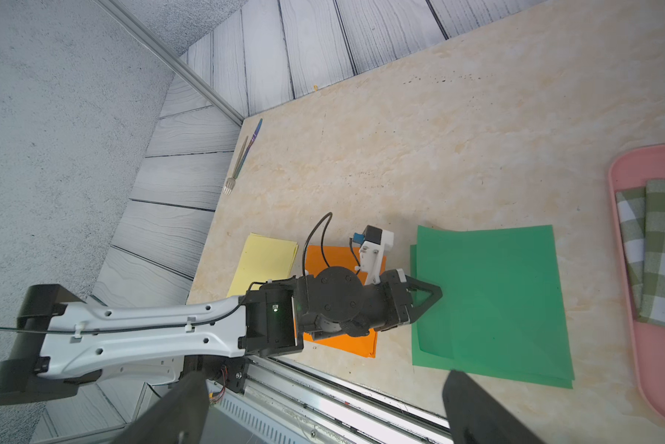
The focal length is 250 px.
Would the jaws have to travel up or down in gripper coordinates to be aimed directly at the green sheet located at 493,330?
down
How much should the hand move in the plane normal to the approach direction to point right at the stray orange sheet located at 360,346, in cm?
right 6 centimeters, then down 28 centimeters
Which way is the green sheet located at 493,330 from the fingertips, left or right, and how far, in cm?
right 23 centimeters
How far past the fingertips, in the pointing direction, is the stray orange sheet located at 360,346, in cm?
25 centimeters
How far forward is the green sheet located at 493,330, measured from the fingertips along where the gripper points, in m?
0.20 meters
